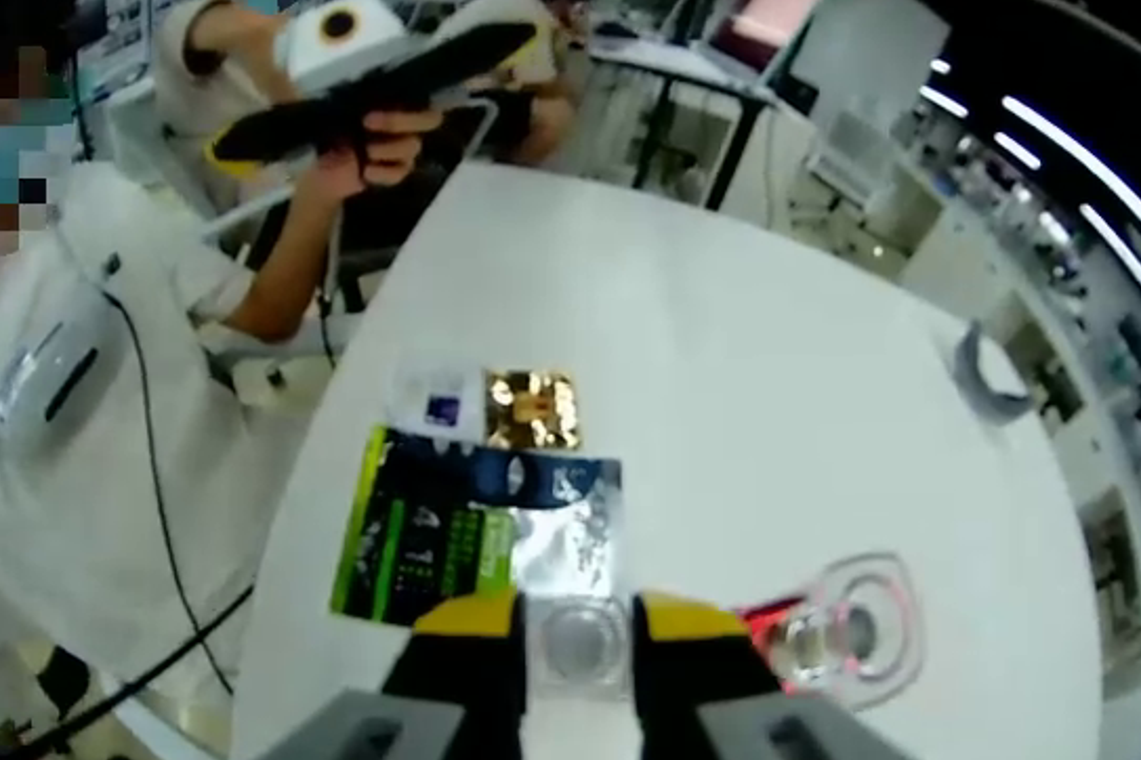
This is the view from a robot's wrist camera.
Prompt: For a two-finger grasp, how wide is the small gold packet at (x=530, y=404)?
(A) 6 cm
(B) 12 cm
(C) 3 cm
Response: (A) 6 cm

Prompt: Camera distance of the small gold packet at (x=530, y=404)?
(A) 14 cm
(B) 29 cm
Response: (B) 29 cm

